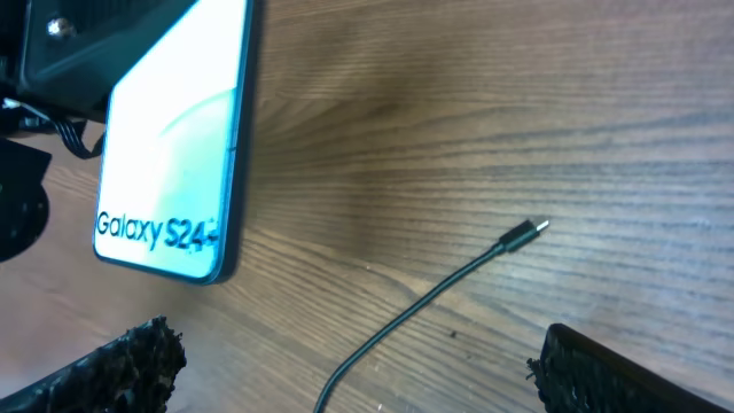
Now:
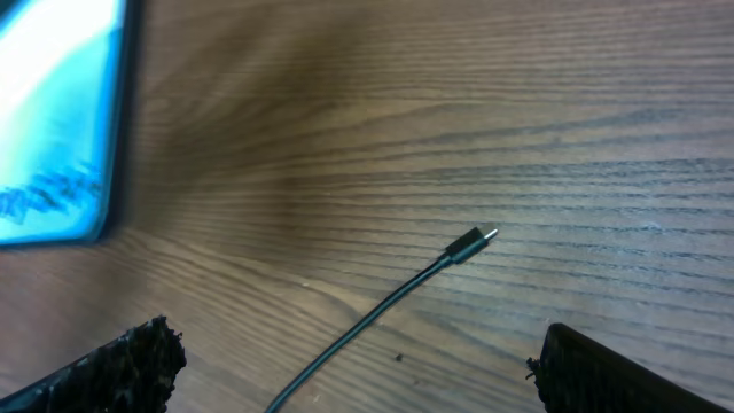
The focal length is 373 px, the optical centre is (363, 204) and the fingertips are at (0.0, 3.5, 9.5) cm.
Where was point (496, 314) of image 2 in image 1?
[545, 299]
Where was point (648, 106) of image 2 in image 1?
[702, 109]
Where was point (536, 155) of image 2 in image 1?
[588, 154]
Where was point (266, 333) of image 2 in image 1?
[331, 309]
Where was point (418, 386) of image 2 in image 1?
[470, 360]
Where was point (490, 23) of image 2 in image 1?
[545, 31]
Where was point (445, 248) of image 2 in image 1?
[498, 238]
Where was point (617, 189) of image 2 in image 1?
[667, 187]
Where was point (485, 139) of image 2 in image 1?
[539, 139]
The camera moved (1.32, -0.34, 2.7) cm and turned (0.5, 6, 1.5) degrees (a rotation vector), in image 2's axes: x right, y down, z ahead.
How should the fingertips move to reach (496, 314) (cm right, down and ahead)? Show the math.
Same point in image 1: (545, 299)
Lens distortion: small
With the camera's turn undone = (545, 299) rotated by (-0.5, -6, -1.5) degrees = (501, 294)
Parallax in y = 294 − 314 = -20 px
Pixels from centre = 294 − 204 = 90 px
Depth = (focal length × move down − pixels from centre × move ahead) ÷ parallax = (373 × (-0.34) − 90 × 2.7) ÷ (-20) = (-126.82 − 243) ÷ (-20) = -369.82 ÷ (-20) = 18.5 cm
Right of the camera = (x − centre x) × depth ÷ focal length = (496 − 363) × 18.5 ÷ 373 = 6.6 cm
Down from the camera = (y − centre y) × depth ÷ focal length = (314 − 204) × 18.5 ÷ 373 = 5.5 cm
Offset = (right, down, depth) − fingertips = (6.6, 5.5, 18.5) − (0.0, 3.5, 9.5) = (6.6, 2.0, 9.0) cm
Between the fingers? no
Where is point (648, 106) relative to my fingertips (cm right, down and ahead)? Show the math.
Same point in image 1: (702, 109)
Lens distortion: small
With the camera's turn undone = (702, 109) rotated by (-0.5, -6, -1.5) degrees = (634, 112)
Parallax in x = 634 − 648 = -14 px
Pixels from centre = 634 − 363 = 271 px
Depth = (focal length × move right − pixels from centre × move ahead) ÷ parallax = (373 × 1.32 − 271 × 2.7) ÷ (-14) = (492.36 − 731.7) ÷ (-14) = -239.34 ÷ (-14) = 17.1 cm
Right of the camera ≈ 13.3 cm
Down from the camera ≈ -4.5 cm
Offset = (right, down, depth) − fingertips = (13.3, -4.5, 17.1) − (0.0, 3.5, 9.5) = (13.3, -8.0, 7.6) cm
Between the fingers? no
